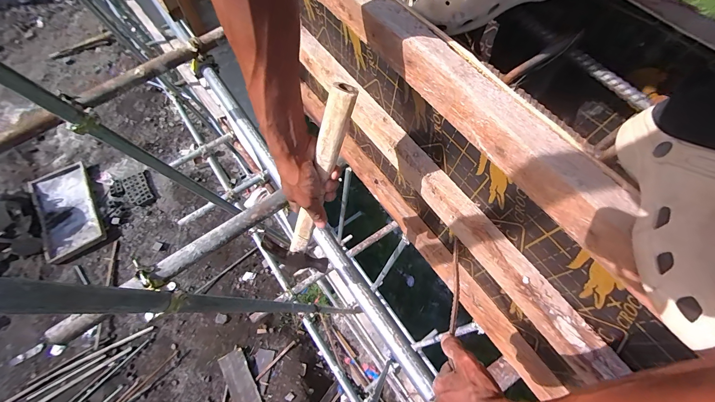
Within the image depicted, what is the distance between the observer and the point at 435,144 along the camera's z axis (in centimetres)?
51.9

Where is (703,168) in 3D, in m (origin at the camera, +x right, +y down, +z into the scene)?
(0.266, -0.025, 0.238)

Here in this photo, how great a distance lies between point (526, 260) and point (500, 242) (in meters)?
0.046

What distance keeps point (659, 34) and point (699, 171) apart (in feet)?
0.974

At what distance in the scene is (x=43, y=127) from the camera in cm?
92.9

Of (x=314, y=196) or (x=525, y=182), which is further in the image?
(x=314, y=196)

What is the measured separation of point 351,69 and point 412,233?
1.207 feet

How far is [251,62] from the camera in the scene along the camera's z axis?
1.037ft

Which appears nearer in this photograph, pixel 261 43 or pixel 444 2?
pixel 261 43

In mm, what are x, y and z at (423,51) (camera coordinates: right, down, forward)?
(80, -180, 374)

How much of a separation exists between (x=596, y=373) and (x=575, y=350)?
0.114ft

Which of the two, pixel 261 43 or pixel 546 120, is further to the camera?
pixel 546 120

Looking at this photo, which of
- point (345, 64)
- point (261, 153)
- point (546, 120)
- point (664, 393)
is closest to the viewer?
point (664, 393)

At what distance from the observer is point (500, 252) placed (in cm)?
47.2

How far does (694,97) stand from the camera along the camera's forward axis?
0.328 meters

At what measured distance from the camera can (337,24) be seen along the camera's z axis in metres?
0.565

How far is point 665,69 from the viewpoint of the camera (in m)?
0.422

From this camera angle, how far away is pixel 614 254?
0.977 ft

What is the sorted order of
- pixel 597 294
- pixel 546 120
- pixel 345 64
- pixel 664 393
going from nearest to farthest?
pixel 664 393, pixel 546 120, pixel 597 294, pixel 345 64

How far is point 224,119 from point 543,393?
2589 millimetres

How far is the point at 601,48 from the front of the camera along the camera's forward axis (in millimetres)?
457

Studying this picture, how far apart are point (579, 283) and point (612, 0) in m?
0.392

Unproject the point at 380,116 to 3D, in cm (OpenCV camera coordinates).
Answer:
(4.3, -15.8, 58.0)
